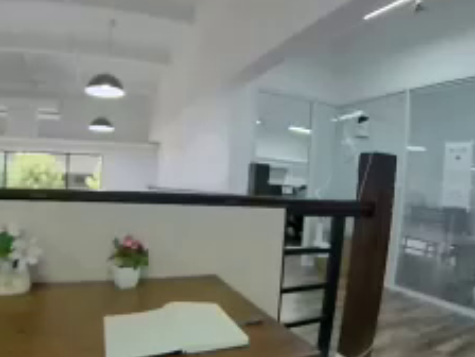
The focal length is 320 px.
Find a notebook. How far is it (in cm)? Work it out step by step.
Pixel: (174, 332)
Edges: (104, 336), (233, 323)
Size in pixels = sqrt((233 - 104)^2 + (336 - 323)^2) = 130 px
Actual size: about 28.1 cm
Depth = focal length * actual size / size in pixels = 320 * 28.1 / 130 = 69.2 cm
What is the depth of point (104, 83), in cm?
384.6
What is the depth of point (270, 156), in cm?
422.1
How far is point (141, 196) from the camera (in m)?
1.029
